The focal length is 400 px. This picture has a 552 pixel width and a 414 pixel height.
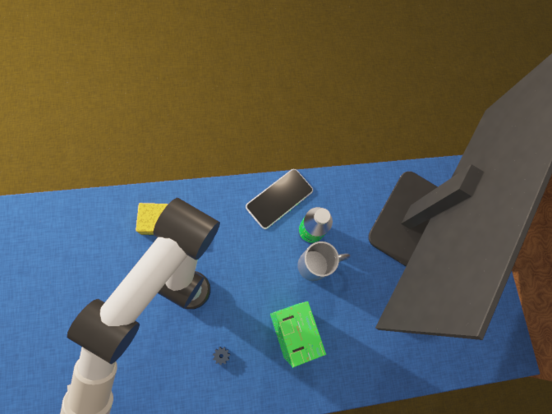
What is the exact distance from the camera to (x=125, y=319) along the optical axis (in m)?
0.527

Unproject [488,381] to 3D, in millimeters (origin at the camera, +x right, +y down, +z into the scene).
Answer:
(474, 389, 863)

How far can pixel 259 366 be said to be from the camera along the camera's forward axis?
2.751 ft

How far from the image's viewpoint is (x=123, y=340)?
1.727 feet

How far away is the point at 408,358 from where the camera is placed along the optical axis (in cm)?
86.4

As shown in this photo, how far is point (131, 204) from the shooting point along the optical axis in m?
0.911

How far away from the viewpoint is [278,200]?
930 mm

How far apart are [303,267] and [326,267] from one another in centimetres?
9.5

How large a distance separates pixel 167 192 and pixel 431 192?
0.588m

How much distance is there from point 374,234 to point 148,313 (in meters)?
0.532

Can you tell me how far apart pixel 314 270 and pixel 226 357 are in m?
0.262

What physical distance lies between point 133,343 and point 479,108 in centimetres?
190.4

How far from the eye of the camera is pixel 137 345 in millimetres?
833

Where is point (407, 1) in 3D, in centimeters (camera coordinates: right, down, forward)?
(71.1, -110.5, 210.2)

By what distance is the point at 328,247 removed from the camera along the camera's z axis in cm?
82.3

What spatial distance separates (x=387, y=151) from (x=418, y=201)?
3.311 feet

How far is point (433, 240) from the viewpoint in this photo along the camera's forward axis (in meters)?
0.736

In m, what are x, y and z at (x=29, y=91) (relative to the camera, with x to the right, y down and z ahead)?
(-1.083, -0.507, 1.799)
